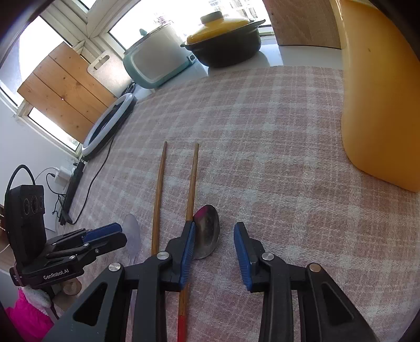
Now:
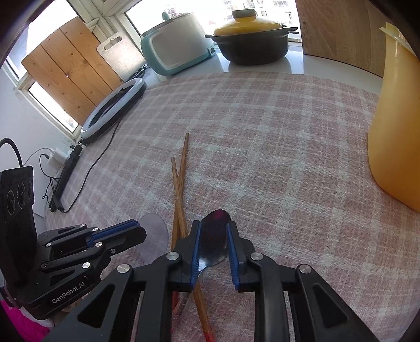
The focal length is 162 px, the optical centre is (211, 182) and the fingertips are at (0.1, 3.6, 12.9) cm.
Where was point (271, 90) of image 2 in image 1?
[240, 88]
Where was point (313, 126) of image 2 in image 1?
[279, 116]
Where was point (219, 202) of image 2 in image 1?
[189, 200]
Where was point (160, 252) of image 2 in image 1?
[145, 248]
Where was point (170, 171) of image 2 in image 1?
[152, 178]
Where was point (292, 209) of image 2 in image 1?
[253, 201]
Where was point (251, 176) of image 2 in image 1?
[216, 174]
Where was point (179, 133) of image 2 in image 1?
[160, 142]
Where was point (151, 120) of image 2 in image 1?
[139, 133]
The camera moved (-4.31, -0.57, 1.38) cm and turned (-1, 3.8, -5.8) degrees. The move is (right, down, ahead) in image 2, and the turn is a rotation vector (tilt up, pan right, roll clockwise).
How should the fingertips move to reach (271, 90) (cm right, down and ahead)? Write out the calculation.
Match in image 1: (240, 88)
Lens distortion: too large to triangulate
Depth by eye ≈ 19.7 cm
Right of the camera ≈ 8.7 cm
Down from the camera ≈ -13.5 cm
Offset = (right, down, depth) - fingertips = (8.7, -13.5, 19.7) - (0.1, 3.6, 12.9) = (8.6, -17.1, 6.8) cm
Would closing now pinch that exact spot? no
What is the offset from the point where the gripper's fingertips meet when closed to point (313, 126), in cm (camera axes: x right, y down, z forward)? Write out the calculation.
Match in image 1: (279, 116)
Lens distortion: too large to triangulate
Depth by eye ≈ 15.0 cm
Right of the camera ≈ 11.6 cm
Down from the camera ≈ -6.5 cm
Offset = (right, down, depth) - fingertips = (11.6, -6.5, 15.0) - (0.1, 3.6, 12.9) = (11.5, -10.1, 2.1) cm
Would closing now pinch that exact spot? no
